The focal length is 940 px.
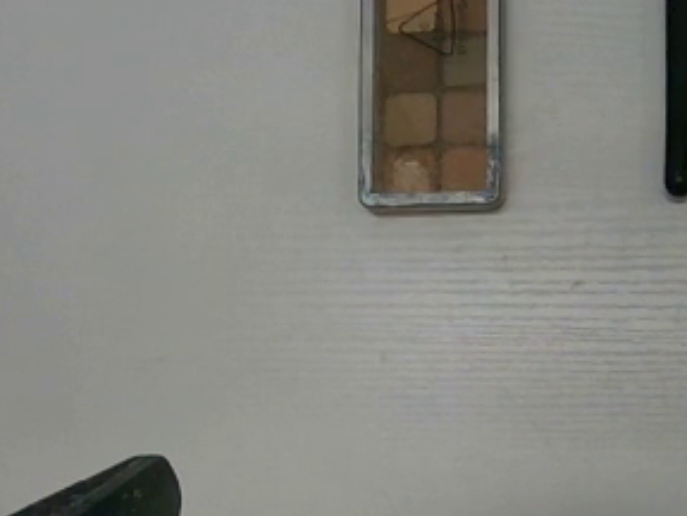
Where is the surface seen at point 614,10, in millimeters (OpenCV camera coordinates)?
(98, -89, 338)

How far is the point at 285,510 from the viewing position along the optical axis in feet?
1.108

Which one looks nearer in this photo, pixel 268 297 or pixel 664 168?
pixel 664 168

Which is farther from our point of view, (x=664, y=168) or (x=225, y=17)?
(x=225, y=17)

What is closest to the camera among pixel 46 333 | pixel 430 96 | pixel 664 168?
pixel 664 168

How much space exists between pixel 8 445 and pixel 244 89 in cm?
16.4

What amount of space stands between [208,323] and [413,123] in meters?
0.106

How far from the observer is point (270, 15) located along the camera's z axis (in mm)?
375

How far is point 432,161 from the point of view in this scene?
0.342 m

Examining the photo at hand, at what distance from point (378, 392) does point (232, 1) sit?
0.531 ft

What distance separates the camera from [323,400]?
34.2 cm

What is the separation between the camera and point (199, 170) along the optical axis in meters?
0.372

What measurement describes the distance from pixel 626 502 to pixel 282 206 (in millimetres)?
166

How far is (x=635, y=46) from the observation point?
0.334 m

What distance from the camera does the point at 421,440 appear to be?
1.078 ft

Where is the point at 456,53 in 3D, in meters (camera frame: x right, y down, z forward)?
(0.042, -0.074, 0.347)

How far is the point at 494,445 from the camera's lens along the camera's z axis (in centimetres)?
32.1

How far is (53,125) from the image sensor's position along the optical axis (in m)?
0.393

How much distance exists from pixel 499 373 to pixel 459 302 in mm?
30

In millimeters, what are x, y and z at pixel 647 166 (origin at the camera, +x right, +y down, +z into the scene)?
(108, -33, 324)

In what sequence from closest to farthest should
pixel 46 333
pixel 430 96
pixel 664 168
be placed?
pixel 664 168, pixel 430 96, pixel 46 333

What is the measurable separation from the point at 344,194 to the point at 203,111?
6.6 centimetres
